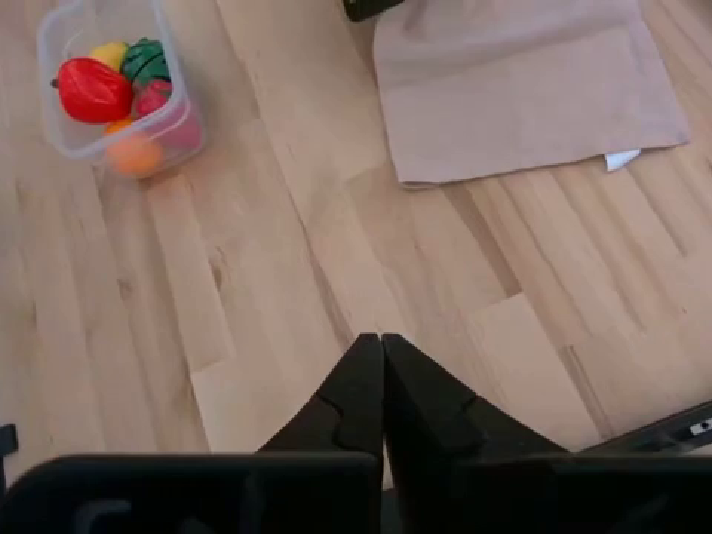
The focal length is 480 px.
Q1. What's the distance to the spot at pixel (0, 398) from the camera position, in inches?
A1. 17.2

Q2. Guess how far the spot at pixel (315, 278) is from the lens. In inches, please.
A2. 16.1

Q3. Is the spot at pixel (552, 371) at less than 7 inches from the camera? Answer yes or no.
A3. No.

